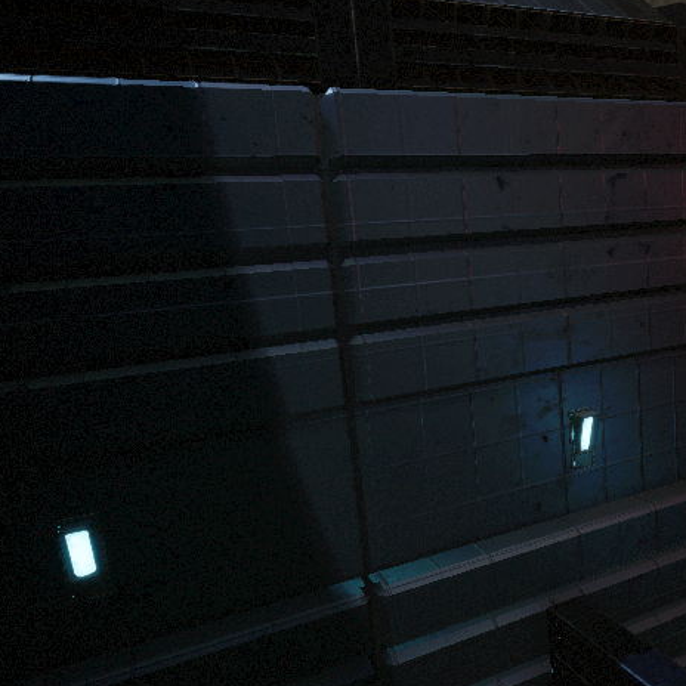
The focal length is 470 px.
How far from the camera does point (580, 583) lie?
6984 mm

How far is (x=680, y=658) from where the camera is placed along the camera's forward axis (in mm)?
7658

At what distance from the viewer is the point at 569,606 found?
654 centimetres

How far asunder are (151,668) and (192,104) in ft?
19.5

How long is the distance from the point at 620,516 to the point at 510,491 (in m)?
1.95

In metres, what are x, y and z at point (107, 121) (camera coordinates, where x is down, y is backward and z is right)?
(-2.13, -4.66, -2.28)

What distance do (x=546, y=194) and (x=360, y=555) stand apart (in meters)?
5.28

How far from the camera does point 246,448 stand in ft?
17.7

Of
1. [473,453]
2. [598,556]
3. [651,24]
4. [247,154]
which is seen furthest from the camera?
[651,24]

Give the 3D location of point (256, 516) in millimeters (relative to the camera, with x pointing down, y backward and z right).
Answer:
(2035, -5467, -1008)

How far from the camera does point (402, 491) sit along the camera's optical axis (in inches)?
239

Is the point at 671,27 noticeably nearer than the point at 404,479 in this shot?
No

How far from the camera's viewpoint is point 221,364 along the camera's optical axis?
5074 millimetres

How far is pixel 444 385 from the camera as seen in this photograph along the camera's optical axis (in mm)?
5945

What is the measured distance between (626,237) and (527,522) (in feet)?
14.3

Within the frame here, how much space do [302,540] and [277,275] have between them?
3167mm

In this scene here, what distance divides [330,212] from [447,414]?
2983 mm

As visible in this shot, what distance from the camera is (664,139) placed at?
6.93 metres

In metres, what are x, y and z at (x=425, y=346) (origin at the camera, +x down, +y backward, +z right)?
(0.05, -5.84, 1.02)

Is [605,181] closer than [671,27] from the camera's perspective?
Yes

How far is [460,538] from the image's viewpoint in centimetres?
636

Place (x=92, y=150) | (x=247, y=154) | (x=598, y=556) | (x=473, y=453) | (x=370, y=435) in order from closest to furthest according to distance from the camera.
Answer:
(x=92, y=150)
(x=247, y=154)
(x=370, y=435)
(x=473, y=453)
(x=598, y=556)
